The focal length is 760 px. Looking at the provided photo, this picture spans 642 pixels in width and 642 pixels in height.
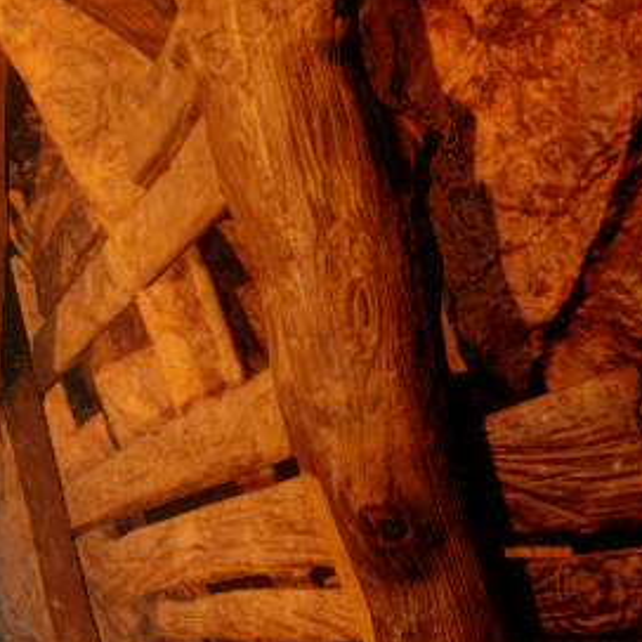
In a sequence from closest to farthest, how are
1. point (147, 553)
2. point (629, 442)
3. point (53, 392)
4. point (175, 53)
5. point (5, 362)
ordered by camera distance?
point (629, 442) < point (175, 53) < point (147, 553) < point (5, 362) < point (53, 392)

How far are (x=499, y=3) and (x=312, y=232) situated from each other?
633mm

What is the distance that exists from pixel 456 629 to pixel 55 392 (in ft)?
12.0

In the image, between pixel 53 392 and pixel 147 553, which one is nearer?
pixel 147 553

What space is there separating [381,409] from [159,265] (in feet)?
4.55

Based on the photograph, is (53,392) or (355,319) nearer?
(355,319)

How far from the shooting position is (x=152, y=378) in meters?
3.14

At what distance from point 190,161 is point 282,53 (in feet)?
2.81

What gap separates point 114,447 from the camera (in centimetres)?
392

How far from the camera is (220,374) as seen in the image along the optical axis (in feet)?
7.80

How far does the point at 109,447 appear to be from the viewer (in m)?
3.98

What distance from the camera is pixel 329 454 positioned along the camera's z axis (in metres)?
1.34

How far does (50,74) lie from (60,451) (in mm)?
2477

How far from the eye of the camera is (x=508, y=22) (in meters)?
1.60

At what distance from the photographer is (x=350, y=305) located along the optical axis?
1.35 meters

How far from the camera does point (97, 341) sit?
3.34 m

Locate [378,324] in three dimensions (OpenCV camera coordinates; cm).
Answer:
(10, 2, 134)

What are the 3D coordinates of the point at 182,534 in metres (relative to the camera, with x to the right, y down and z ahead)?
(-0.48, 0.75, 2.53)

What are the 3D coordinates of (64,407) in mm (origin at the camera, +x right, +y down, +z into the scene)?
(-1470, 520, 4338)

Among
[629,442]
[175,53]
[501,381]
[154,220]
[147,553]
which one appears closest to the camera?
[629,442]

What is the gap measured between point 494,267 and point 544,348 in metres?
0.21

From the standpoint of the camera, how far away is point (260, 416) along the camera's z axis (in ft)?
6.69
